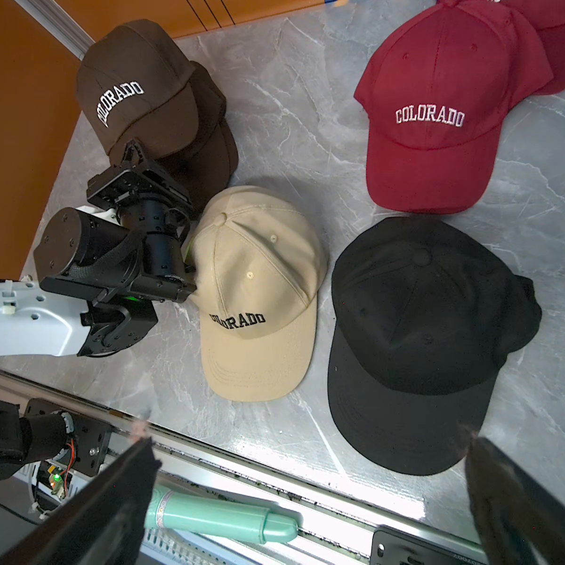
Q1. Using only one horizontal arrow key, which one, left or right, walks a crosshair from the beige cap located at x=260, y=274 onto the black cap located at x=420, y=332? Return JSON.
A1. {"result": "right"}

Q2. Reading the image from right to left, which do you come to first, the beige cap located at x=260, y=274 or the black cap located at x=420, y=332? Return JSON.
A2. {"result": "the black cap"}

